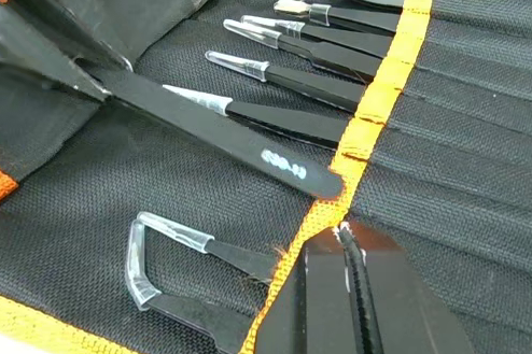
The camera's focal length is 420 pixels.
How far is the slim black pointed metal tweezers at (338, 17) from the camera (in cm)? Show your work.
Actual size ≈ 4.7 cm
Edges: (275, 9), (397, 25)
Size in pixels = sqrt((397 - 275)^2 + (25 - 9)^2) = 123 px
Distance = focal length * actual size / size in pixels = 420 * 4.7 / 123 = 16.0 cm
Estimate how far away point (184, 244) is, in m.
0.112
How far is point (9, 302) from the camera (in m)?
0.104
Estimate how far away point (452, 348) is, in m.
0.060
